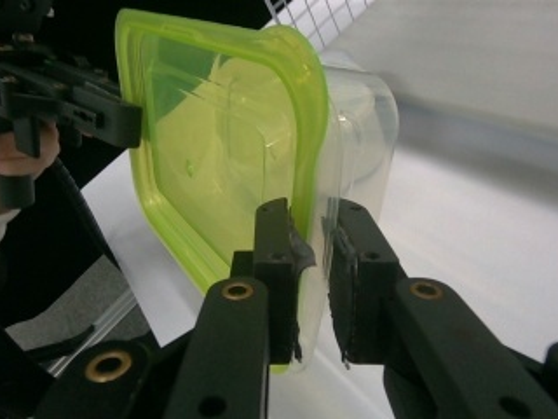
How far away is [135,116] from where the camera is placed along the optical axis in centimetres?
20.6

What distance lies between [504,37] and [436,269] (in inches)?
8.41

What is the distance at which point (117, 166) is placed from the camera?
527 millimetres

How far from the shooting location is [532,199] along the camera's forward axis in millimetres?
235

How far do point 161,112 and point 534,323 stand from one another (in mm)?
221

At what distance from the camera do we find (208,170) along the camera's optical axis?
18.5 cm

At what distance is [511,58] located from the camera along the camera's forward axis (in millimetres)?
295

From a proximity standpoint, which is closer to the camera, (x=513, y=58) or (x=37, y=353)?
(x=513, y=58)

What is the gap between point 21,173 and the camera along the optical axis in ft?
0.82

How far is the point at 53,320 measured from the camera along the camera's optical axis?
1.47 metres

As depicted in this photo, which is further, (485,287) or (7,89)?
(485,287)

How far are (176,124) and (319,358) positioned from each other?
0.16m

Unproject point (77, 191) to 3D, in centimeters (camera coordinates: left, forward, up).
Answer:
(28.7, 53.5, 2.6)

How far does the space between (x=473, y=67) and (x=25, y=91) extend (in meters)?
0.32

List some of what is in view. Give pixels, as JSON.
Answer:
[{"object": "clear wall", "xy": [309, 281]}, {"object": "translucent yellow-green lid", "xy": [213, 131]}]

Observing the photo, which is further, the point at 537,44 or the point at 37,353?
the point at 37,353

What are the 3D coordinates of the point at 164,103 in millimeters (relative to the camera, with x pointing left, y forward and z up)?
(57, 187, 52)

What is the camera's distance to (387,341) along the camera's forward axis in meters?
0.08
